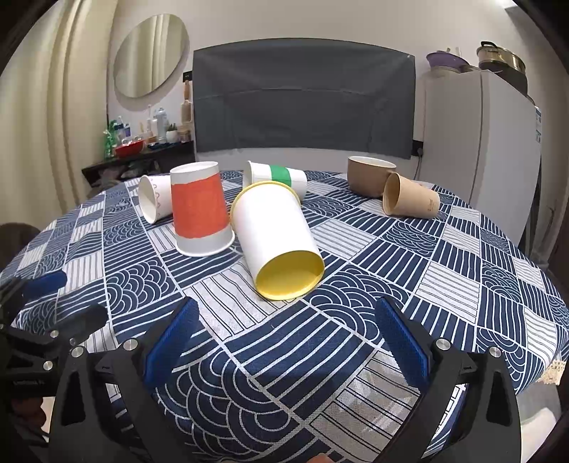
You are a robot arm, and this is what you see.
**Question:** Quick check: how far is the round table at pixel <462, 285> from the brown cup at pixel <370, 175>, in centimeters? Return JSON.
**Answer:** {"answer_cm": 25.4}

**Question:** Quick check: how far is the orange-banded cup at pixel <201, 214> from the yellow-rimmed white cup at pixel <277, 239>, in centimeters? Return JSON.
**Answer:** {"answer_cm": 10.0}

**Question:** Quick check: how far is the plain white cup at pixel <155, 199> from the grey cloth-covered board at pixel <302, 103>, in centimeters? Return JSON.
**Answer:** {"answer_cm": 92.4}

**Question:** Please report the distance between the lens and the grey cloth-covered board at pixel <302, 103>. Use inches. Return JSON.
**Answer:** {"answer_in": 36.1}

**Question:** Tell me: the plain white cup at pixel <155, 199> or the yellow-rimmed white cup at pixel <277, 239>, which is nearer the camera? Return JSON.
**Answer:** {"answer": "yellow-rimmed white cup"}

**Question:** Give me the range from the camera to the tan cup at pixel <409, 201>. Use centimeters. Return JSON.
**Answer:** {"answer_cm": 28.9}

